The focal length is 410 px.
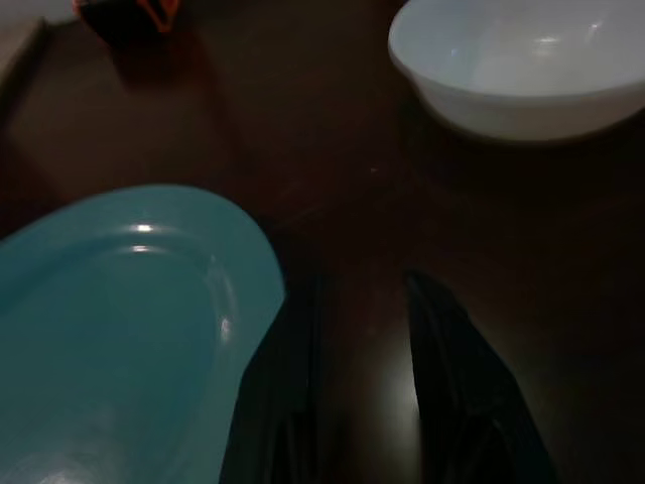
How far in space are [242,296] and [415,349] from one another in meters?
0.101

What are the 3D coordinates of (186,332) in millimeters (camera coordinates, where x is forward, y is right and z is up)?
(177, -60, -42)

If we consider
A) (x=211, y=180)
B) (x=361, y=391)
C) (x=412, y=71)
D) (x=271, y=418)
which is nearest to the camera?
(x=271, y=418)

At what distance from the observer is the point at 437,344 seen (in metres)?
0.077

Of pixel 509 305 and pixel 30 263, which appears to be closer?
pixel 509 305

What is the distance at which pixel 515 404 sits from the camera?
0.066 meters

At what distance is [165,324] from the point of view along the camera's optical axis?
0.183 meters

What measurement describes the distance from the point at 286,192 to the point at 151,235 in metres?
0.077

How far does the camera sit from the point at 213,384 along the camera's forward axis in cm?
15.7

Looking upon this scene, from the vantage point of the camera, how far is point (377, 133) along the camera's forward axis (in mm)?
236

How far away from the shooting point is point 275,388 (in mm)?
68

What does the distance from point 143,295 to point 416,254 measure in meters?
0.132

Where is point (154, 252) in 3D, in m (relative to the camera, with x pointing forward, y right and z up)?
(0.215, -0.090, -0.009)

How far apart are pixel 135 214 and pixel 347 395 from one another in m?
0.159

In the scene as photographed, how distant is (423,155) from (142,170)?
0.187 m

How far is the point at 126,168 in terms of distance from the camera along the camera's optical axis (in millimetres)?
285

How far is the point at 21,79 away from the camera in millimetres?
462

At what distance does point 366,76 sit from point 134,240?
18.4 cm

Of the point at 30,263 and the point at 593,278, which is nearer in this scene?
the point at 593,278

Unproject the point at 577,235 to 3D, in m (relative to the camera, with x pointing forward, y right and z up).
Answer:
(0.162, 0.102, 0.000)

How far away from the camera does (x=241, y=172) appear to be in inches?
9.67

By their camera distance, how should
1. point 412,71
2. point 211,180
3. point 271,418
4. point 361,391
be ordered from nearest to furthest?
point 271,418, point 361,391, point 412,71, point 211,180
